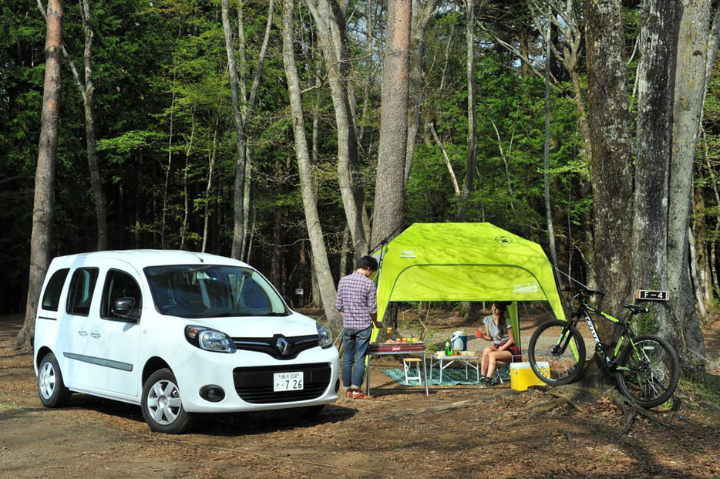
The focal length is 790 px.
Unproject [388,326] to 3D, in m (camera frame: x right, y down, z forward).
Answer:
(0.50, 1.53, 13.97)

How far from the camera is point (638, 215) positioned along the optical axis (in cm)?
810

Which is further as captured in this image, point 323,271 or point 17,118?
point 17,118

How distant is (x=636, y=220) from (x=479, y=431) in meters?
2.73

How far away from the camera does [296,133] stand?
1697 cm

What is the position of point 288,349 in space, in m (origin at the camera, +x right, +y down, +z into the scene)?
(-0.69, 1.06, 7.66)

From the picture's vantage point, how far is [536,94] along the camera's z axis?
28.9 m

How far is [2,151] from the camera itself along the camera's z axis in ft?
87.0

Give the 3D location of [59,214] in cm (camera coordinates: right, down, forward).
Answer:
(-1021, -84, 2695)

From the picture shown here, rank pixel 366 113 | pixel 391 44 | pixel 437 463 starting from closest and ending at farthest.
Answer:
pixel 437 463
pixel 391 44
pixel 366 113

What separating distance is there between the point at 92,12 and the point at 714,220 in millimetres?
28120

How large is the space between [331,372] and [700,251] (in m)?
24.3

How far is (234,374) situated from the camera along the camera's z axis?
7.30 metres

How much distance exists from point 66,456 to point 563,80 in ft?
88.6

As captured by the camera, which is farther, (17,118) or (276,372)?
(17,118)

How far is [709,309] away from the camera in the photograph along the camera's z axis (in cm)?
2878

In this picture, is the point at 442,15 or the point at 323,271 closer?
the point at 323,271

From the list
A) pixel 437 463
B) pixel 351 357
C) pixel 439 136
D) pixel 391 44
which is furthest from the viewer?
pixel 439 136

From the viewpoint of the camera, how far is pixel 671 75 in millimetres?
8250

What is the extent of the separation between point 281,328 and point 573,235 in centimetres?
2635

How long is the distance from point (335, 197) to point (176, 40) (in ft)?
31.3

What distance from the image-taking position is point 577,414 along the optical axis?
7.57 metres

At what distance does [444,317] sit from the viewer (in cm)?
2870
